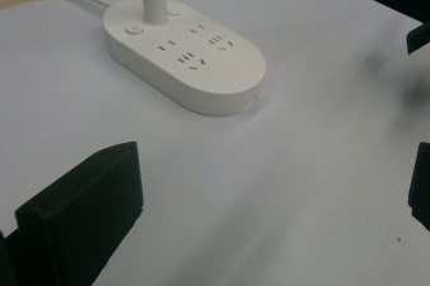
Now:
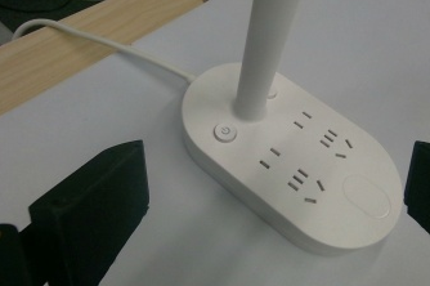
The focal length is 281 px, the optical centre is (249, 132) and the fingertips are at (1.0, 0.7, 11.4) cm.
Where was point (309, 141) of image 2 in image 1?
[199, 39]
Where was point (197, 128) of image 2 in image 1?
[113, 25]
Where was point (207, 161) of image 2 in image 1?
[120, 49]
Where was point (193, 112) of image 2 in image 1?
[111, 18]
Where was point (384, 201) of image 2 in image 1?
[250, 73]
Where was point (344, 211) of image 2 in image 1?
[218, 75]
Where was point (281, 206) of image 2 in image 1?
[171, 70]
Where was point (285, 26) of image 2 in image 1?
out of view
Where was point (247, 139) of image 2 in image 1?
[151, 34]
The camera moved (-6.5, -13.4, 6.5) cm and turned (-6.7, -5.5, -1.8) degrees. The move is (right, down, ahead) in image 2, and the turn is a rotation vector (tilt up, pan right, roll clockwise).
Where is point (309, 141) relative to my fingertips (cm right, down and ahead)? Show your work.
In image 1: (199, 39)
Lens distortion: small
Without the rotation = (199, 39) rotated by (6.7, 5.5, 1.8) degrees = (228, 1)
Parallax in y = 1 - 141 = -140 px
Pixels from centre = 1 - 132 = -131 px
Depth = (focal length × move down - pixels from centre × move ahead) / parallax = (281 × (-13.4) - (-131) × 6.5) / (-140) = (-3765.4 - (-851.5)) / (-140) = -2913.9 / (-140) = 20.8 cm
Right of the camera = (x - centre x) × depth / focal length = (309 - 249) × 20.8 / 281 = 4.4 cm
Down from the camera = (y - centre y) × depth / focal length = (141 - 132) × 20.8 / 281 = 0.7 cm
From the fingertips = (right, down, depth) - fingertips = (4.4, 0.7, 20.8) - (1.0, 0.7, 11.4) = (3.4, 0.0, 9.4) cm
Between the fingers? no
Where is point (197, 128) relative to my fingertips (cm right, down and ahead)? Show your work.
In image 1: (113, 25)
Lens distortion: small
Without the rotation = (113, 25) rotated by (6.7, 5.5, 1.8) degrees = (143, -13)
Parallax in y = -13 - 128 = -141 px
Pixels from centre = -13 - 132 = -145 px
Depth = (focal length × move down - pixels from centre × move ahead) / parallax = (281 × (-13.4) - (-145) × 6.5) / (-141) = (-3765.4 - (-942.5)) / (-141) = -2822.9 / (-141) = 20.0 cm
Right of the camera = (x - centre x) × depth / focal length = (197 - 249) × 20.0 / 281 = -3.7 cm
Down from the camera = (y - centre y) × depth / focal length = (128 - 132) × 20.0 / 281 = -0.3 cm
From the fingertips = (right, down, depth) - fingertips = (-3.7, -0.3, 20.0) - (1.0, 0.7, 11.4) = (-4.7, -1.0, 8.6) cm
Between the fingers? no
